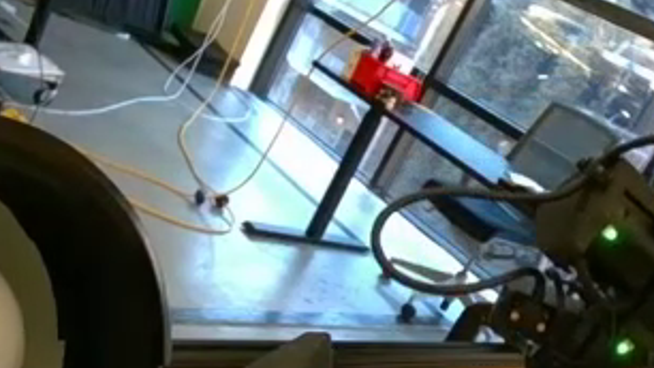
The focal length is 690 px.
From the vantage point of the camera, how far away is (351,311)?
282.0 cm

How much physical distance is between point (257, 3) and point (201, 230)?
273.4 cm

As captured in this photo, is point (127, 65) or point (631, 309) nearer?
point (631, 309)

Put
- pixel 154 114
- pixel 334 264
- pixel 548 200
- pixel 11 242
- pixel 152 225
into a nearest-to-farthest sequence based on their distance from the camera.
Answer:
pixel 11 242
pixel 548 200
pixel 152 225
pixel 334 264
pixel 154 114

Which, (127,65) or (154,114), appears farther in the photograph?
(127,65)

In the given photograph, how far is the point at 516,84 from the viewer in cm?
394.5

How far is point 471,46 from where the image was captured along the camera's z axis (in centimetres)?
418.8

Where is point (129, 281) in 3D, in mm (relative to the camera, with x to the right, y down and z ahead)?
(-52, 27, 194)

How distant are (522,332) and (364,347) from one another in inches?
5.42

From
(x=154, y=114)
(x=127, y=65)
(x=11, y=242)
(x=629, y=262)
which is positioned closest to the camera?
(x=11, y=242)

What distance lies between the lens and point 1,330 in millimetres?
167

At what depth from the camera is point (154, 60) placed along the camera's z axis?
199.71 inches

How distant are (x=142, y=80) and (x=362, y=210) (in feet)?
5.213

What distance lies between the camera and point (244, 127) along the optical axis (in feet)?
15.129

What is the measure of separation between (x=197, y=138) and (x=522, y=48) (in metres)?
1.896

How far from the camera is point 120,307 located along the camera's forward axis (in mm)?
198

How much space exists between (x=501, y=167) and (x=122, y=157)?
65.47 inches

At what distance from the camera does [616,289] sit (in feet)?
1.408

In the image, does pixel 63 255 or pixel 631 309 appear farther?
pixel 631 309

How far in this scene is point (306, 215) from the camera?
3.583 m

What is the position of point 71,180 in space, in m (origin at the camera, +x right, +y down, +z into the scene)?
(-0.061, 0.000, 0.180)

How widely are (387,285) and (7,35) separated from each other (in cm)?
212.9

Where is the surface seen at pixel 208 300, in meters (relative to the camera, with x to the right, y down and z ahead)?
(-0.388, 0.394, 2.370)
